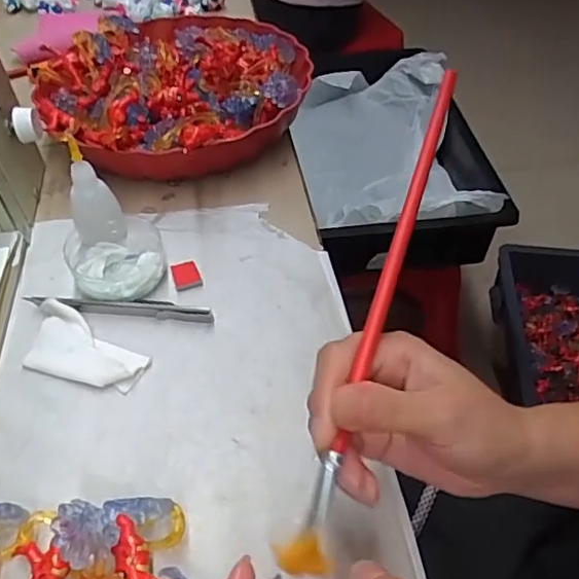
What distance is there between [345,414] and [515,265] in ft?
3.212

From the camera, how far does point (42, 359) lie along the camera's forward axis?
0.364 m

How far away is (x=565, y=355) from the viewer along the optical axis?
97.0cm

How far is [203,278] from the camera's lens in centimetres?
41.2

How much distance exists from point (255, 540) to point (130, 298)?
0.595ft

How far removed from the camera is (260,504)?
0.301 meters

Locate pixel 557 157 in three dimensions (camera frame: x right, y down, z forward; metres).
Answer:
(0.789, -0.387, 1.670)

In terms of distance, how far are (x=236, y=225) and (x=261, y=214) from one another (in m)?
0.025

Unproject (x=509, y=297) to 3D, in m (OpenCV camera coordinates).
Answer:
(0.427, 0.016, 1.105)

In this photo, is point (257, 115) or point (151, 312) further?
point (257, 115)

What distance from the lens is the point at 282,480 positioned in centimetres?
30.8

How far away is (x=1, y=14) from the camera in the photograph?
0.738 metres

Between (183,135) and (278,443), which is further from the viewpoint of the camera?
(183,135)

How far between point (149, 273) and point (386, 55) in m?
0.682

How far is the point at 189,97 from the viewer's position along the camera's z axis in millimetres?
480

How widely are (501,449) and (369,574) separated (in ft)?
0.256

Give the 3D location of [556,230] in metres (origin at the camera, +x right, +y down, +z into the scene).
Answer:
(0.843, -0.185, 1.791)

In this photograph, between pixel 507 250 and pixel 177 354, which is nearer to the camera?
pixel 177 354

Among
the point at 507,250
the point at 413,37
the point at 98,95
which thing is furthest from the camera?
the point at 413,37

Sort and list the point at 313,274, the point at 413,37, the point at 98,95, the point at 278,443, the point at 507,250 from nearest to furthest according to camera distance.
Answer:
1. the point at 278,443
2. the point at 313,274
3. the point at 98,95
4. the point at 507,250
5. the point at 413,37

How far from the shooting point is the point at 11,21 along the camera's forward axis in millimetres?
729

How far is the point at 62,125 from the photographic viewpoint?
46.4cm

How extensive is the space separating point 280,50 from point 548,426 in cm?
41.9
